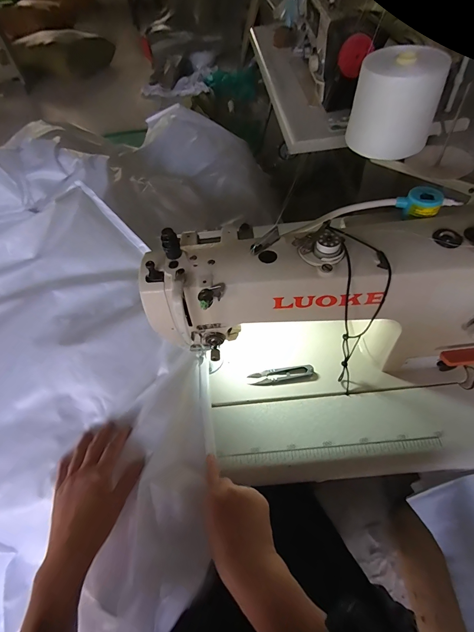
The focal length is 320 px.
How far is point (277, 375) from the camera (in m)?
0.509
